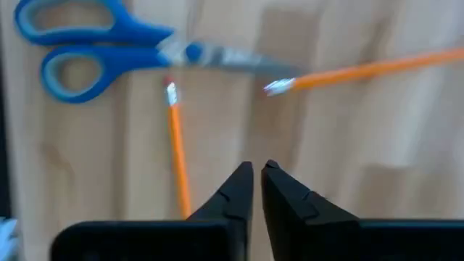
**Question:** Distance of the orange pencil located at <171, 89> from the lens?
**Answer:** about 17.4 centimetres

**Question:** Distance of the blue-handled scissors from the lens?
**Answer:** about 16.4 centimetres

**Question:** Is the orange pencil located at <171, 89> left or right of the gripper, and by how much?
**Answer:** 5.9 centimetres left

**Question:** Quick one: lateral offset from the jaws to the blue-handled scissors?
**Answer:** 6.4 centimetres left

